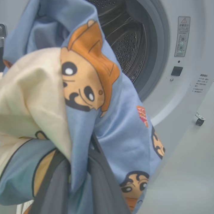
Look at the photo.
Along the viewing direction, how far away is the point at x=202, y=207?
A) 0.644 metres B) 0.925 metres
A) 0.644 metres
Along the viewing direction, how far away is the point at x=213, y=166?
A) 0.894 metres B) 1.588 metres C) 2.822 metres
A) 0.894 metres
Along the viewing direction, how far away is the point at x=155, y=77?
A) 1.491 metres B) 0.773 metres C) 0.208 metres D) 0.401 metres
D) 0.401 metres
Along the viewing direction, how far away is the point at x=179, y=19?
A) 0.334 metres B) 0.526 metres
A) 0.334 metres
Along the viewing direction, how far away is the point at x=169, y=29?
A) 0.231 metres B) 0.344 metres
B) 0.344 metres
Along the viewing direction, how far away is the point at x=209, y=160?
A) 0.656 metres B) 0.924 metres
B) 0.924 metres
